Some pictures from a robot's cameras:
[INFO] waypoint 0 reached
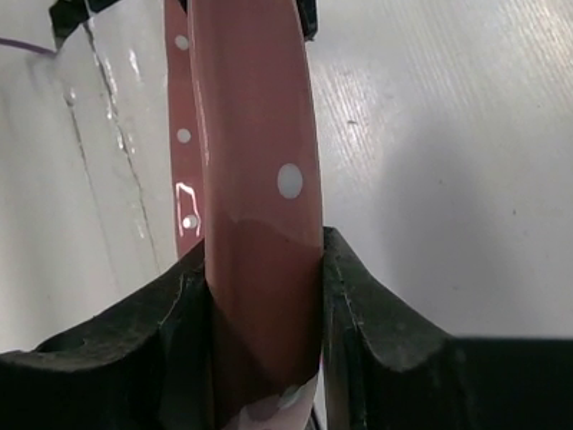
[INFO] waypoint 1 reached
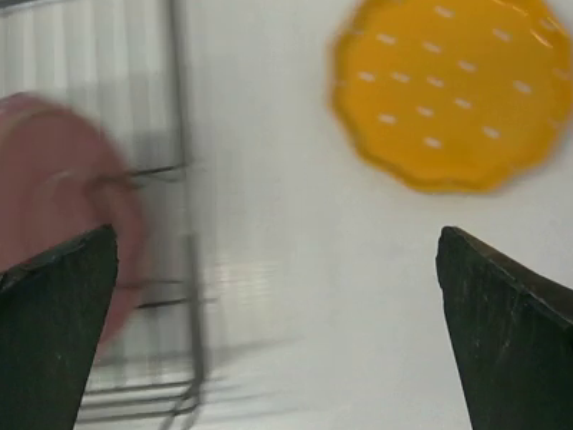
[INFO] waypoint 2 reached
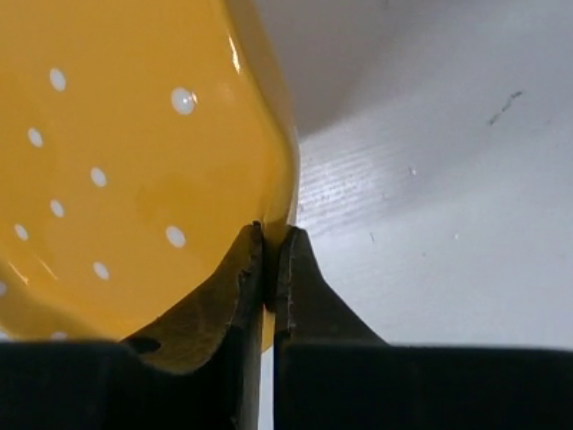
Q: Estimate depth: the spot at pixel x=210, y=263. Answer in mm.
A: 173 mm.
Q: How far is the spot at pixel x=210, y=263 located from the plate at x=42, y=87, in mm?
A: 82 mm.
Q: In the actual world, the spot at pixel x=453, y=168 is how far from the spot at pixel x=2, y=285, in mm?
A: 190 mm.
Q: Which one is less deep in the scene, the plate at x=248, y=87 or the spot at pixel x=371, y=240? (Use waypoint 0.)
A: The plate at x=248, y=87.
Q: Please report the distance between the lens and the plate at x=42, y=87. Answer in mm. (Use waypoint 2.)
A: 184 mm.
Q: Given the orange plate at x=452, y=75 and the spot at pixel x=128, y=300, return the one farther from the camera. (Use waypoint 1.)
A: The orange plate at x=452, y=75.
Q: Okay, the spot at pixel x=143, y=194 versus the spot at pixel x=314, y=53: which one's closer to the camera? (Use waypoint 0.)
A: The spot at pixel x=314, y=53.
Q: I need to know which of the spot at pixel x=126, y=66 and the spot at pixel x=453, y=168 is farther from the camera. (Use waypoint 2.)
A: The spot at pixel x=453, y=168.
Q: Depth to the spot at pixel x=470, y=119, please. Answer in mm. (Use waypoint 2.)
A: 231 mm.
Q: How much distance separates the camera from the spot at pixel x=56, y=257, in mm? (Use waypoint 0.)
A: 581 mm.
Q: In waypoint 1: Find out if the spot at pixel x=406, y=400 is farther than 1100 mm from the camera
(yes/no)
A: No.
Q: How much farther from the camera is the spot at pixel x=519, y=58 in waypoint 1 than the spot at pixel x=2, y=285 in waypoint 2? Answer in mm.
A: 239 mm.
